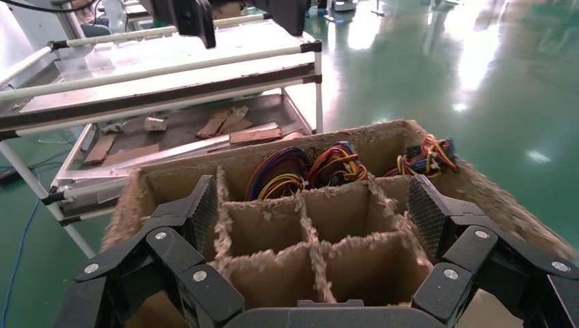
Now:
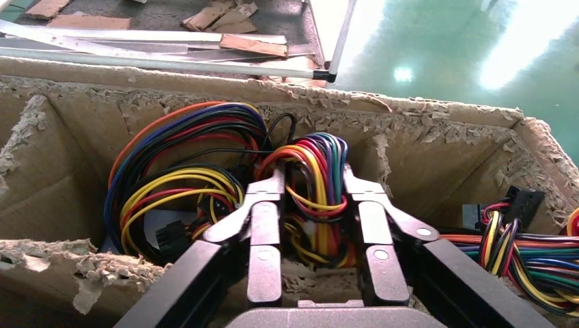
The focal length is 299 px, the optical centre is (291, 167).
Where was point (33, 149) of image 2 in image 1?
[224, 183]
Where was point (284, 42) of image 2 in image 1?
[276, 126]
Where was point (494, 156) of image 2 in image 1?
[403, 139]
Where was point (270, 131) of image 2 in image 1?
[306, 155]
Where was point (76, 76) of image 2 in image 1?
[230, 154]
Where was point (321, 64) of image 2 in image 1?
[309, 133]
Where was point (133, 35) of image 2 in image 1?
[165, 153]
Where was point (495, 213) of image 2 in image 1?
[401, 156]
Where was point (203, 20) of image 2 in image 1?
[211, 129]
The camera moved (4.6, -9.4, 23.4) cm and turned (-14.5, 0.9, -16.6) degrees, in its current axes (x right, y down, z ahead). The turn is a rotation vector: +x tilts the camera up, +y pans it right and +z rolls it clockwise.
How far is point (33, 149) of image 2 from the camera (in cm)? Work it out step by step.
Same point in image 1: (224, 183)
Lens distortion: small
Without the rotation = (224, 183) rotated by (14.5, -0.9, 16.6) degrees = (227, 86)
Shift in x = 227 - 33 = 194 px
Pixels from centre = 227 - 291 = -64 px
Depth = (focal length * move right - pixels from centre * move ahead) / shift = (299 * 4.6 - (-64) * 23.4) / 194 = (1375.4 - (-1497.6)) / 194 = 2873 / 194 = 14.8 cm
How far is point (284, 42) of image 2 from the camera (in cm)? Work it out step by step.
Same point in image 1: (276, 126)
Lens distortion: small
Without the rotation = (276, 126) rotated by (14.5, -0.9, 16.6) degrees = (295, 42)
Shift in x = 295 - 284 = 11 px
Pixels from centre = 295 - 291 = 4 px
Depth = (focal length * move right - pixels from centre * move ahead) / shift = (299 * 4.6 - 4 * 23.4) / 11 = (1375.4 - 93.6) / 11 = 1281.8 / 11 = 116.5 cm
